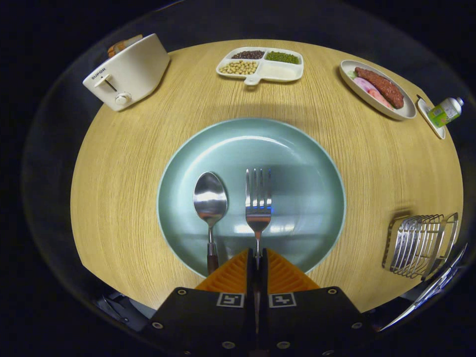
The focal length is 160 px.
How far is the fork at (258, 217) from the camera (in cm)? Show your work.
Actual size ≈ 2.6 cm
Edge pixels: (245, 217), (270, 217)
Size in the image = 270 − 245 = 25 px
Depth = focal length × actual size ÷ size in the image = 160 × 2.6 ÷ 25 = 16.6 cm
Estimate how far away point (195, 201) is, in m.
0.18
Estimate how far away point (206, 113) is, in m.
0.22
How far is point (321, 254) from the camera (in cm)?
15.7
